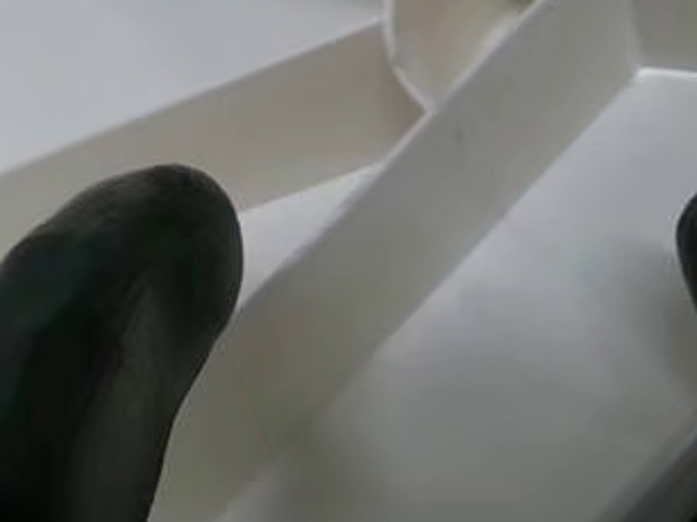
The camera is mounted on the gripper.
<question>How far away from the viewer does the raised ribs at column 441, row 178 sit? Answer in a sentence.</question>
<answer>The picture puts the raised ribs at column 441, row 178 at a depth of 13.3 centimeters.</answer>
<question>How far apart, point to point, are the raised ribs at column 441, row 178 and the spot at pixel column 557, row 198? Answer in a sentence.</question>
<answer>Measured in 3D, the distance from the raised ribs at column 441, row 178 to the spot at pixel column 557, row 198 is 1.9 centimeters.</answer>
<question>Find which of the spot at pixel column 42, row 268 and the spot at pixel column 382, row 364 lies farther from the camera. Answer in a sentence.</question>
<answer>Of the spot at pixel column 42, row 268 and the spot at pixel column 382, row 364, the more distant from the viewpoint is the spot at pixel column 382, row 364.</answer>
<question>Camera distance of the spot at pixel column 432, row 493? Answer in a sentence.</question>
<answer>From where the picture was taken, the spot at pixel column 432, row 493 is about 12.6 centimeters away.</answer>
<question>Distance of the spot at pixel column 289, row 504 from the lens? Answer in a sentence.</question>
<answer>The z-distance from the camera to the spot at pixel column 289, row 504 is 13.2 centimeters.</answer>
